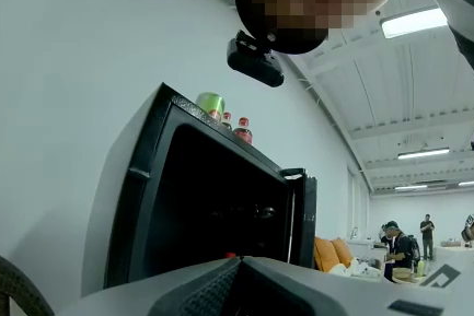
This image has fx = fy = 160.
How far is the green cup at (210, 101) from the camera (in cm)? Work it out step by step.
Physical span ~ 6.1 cm
Opposite edges: (200, 94), (224, 113)
Span in the image = sqrt((224 - 200)**2 + (113 - 94)**2) = 31 px
Distance from the camera = focal length * physical span / span in the image = 160 * 6.1 / 31 = 31.5 cm
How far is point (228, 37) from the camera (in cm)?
108.2
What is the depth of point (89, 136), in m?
0.495
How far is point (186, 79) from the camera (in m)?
0.816
